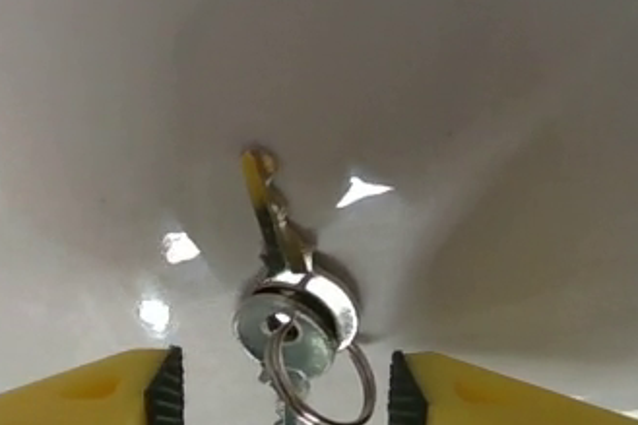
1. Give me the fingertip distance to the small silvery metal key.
0.8 cm away.
